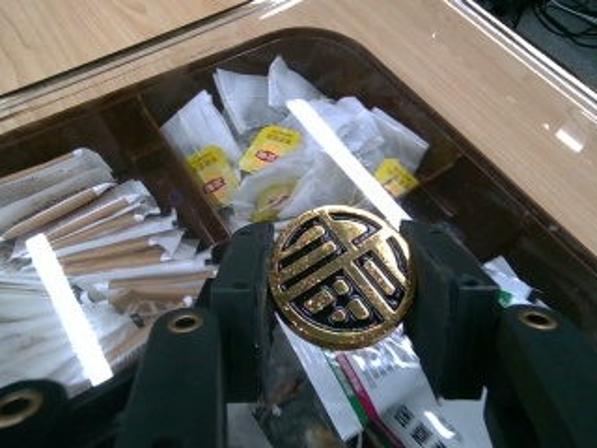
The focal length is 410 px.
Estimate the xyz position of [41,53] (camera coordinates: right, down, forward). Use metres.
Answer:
(-0.196, -0.130, 0.309)

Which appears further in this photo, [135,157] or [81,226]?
[135,157]

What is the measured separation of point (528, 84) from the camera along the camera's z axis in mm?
328

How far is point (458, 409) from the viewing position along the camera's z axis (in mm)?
162

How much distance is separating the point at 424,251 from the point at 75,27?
35.7cm

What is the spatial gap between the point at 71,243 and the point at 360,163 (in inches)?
5.81

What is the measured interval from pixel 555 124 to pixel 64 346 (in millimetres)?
348

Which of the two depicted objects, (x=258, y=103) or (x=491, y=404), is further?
(x=258, y=103)

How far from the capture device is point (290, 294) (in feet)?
0.285

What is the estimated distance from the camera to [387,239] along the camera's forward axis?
9.2cm

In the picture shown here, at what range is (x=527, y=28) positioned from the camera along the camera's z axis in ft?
4.773

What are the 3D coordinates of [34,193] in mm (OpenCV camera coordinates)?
(-128, -15, 197)

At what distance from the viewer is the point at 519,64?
340mm

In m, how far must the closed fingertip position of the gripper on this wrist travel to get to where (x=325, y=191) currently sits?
0.100

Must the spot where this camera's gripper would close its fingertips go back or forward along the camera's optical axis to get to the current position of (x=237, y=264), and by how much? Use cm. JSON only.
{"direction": "back", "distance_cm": 3.1}

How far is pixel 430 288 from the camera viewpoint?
0.081 m

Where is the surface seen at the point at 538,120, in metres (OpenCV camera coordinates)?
(0.185, -0.080, 0.309)

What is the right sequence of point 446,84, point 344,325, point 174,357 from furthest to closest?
point 446,84 → point 344,325 → point 174,357

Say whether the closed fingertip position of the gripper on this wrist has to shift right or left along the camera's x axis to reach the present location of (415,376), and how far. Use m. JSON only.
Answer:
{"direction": "right", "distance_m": 0.034}

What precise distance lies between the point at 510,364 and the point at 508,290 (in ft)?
0.471

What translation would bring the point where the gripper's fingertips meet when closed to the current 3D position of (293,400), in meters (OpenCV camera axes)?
(-0.011, 0.059, 0.037)

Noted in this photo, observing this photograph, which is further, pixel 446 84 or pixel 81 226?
pixel 446 84

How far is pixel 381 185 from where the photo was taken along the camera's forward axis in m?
0.227

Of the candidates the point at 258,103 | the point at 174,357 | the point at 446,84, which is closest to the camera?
the point at 174,357

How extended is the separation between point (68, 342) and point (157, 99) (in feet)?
0.437

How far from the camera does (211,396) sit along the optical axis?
5.2 cm

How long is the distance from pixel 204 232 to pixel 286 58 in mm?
124
